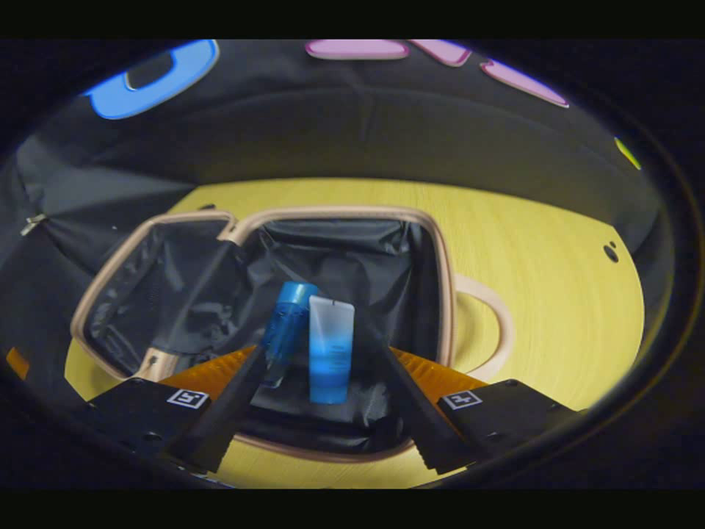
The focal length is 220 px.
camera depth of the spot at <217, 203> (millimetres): 400
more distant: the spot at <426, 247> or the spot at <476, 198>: spot at <476, 198>
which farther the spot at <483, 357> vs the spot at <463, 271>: spot at <463, 271>
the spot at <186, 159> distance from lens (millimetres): 336
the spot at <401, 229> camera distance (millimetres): 243
